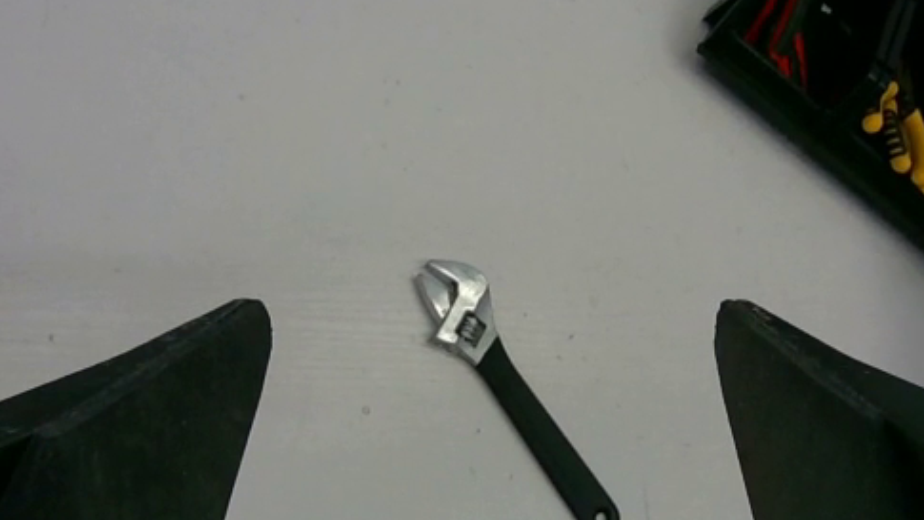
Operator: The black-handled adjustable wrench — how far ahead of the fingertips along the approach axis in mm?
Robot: 118
